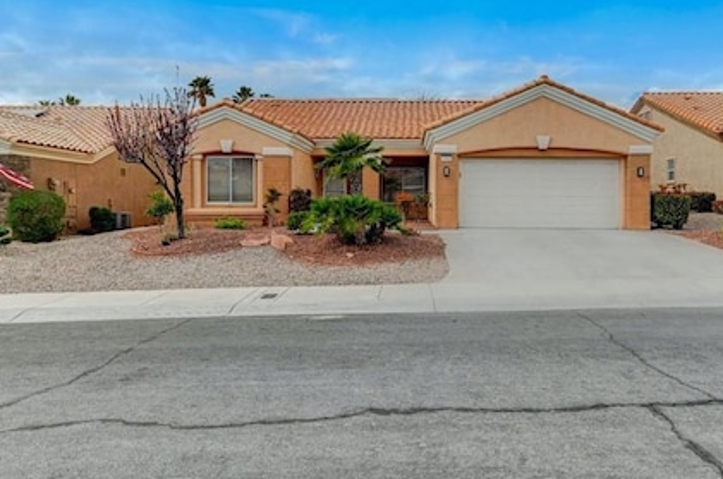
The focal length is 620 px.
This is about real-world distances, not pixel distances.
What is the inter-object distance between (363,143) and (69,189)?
38.5ft

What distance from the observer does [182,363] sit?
7.31m

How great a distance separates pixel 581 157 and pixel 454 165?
4152mm

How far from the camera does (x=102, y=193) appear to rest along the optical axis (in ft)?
81.3

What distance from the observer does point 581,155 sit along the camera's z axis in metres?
19.6

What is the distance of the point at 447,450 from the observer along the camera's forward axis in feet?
14.7

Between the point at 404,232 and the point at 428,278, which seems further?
the point at 404,232

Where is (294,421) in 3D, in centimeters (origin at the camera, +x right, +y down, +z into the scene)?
(-54, 149, 524)

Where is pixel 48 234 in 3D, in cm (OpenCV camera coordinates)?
(-913, -18, 1918)

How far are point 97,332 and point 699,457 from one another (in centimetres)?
802

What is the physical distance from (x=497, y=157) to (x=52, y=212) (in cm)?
1363

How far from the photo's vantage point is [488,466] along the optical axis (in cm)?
420

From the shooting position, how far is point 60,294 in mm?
12856

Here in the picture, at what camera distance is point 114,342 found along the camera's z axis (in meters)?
8.59

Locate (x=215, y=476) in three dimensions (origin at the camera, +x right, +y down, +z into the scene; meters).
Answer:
(-0.96, 1.57, 4.29)

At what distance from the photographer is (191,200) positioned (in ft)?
72.5

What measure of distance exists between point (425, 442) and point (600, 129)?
17.2 meters

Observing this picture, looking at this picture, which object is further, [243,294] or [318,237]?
[318,237]

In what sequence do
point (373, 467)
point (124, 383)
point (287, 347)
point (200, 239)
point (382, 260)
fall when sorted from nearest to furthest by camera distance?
point (373, 467)
point (124, 383)
point (287, 347)
point (382, 260)
point (200, 239)

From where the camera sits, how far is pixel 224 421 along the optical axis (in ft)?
17.5

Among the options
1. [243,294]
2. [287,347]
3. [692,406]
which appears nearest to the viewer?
[692,406]

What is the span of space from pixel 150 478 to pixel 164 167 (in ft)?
67.1
